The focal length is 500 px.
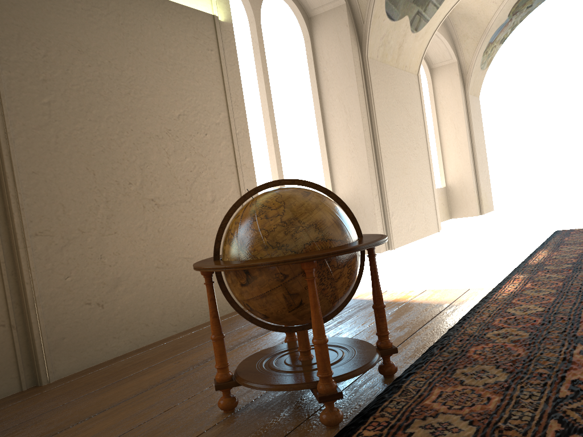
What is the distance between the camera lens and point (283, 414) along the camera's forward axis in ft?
10.2

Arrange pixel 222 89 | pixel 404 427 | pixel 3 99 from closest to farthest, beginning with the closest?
1. pixel 404 427
2. pixel 3 99
3. pixel 222 89

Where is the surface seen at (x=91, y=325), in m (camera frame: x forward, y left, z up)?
(4.94, 1.96, -0.95)

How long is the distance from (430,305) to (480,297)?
1.76ft

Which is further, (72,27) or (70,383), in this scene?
(72,27)

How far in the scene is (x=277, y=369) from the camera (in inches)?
127

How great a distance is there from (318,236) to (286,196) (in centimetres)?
35

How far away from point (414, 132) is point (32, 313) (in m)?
10.3

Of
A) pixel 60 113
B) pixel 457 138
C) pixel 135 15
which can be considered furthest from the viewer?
pixel 457 138

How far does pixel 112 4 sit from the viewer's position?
5.51 meters

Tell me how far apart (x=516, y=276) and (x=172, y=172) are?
4299mm

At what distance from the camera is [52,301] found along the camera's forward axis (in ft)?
15.2

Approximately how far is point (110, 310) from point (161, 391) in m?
1.59

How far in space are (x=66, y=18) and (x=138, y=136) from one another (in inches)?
52.6

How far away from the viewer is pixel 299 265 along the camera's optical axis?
9.49 ft

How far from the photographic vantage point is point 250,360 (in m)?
3.51

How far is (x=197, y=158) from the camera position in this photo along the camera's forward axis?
20.9ft

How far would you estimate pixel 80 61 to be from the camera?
5125 millimetres

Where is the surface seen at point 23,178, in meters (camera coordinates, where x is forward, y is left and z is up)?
(4.53, 2.41, 0.45)

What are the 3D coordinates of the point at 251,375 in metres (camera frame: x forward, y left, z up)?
(3.17, 0.25, -0.93)

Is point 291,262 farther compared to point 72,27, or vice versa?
point 72,27

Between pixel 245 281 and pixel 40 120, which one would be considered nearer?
pixel 245 281

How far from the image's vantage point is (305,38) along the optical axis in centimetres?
1094
